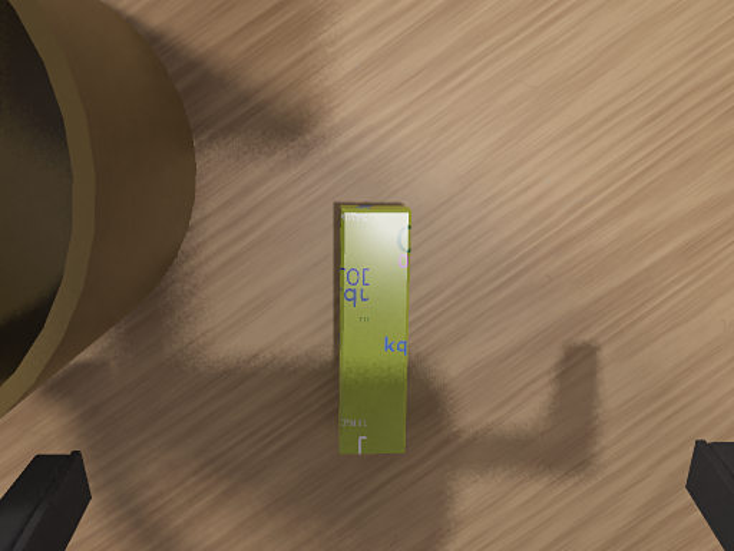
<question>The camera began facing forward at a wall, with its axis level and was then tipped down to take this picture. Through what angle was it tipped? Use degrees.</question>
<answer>about 79°</answer>
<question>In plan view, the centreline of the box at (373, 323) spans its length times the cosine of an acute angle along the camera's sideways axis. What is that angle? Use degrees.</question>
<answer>about 89°</answer>
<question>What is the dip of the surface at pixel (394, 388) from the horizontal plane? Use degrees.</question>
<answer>about 0°</answer>
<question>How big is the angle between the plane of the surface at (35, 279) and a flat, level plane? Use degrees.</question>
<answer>about 0°</answer>
